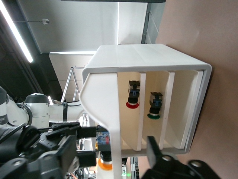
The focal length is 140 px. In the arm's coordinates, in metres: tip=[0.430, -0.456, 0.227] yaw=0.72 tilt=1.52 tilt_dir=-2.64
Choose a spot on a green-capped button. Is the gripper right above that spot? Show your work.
Green-capped button: pixel (155, 108)
Where the gripper would land: (111, 145)
Gap right in the picture ≈ -0.259 m (as if seen from straight overhead; perspective puts the point's pixel right of the landing spot)
Gap up in the picture ≈ 0.043 m
Picture right, in the arm's axes = (cos(yaw), sin(yaw)) = (cos(0.72), sin(0.72)) = (0.752, 0.659)
Picture up, in the arm's axes = (-sin(yaw), cos(yaw)) = (-0.659, 0.752)
Move = gap right × picture right + gap up × picture up = -0.259 × (0.752, 0.659) + 0.043 × (-0.659, 0.752) = (-0.223, -0.138) m
Goal = tip + move = (0.430, -0.456) + (-0.223, -0.138) = (0.207, -0.594) m
Distance to move = √((-0.223)² + (-0.138)²) = 0.262 m
Lined up (within 0.02 m)? 0.262 ≥ 0.02, so no
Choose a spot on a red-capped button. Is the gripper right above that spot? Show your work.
Red-capped button: pixel (132, 97)
Where the gripper would land: (111, 145)
Gap right in the picture ≈ -0.240 m (as if seen from straight overhead; perspective puts the point's pixel right of the landing spot)
Gap up in the picture ≈ 0.075 m
Picture right, in the arm's axes = (cos(yaw), sin(yaw)) = (cos(0.72), sin(0.72)) = (0.752, 0.659)
Picture up, in the arm's axes = (-sin(yaw), cos(yaw)) = (-0.659, 0.752)
Move = gap right × picture right + gap up × picture up = -0.240 × (0.752, 0.659) + 0.075 × (-0.659, 0.752) = (-0.230, -0.102) m
Goal = tip + move = (0.430, -0.456) + (-0.230, -0.102) = (0.200, -0.558) m
Distance to move = √((-0.230)² + (-0.102)²) = 0.252 m
Lined up (within 0.02 m)? 0.252 ≥ 0.02, so no
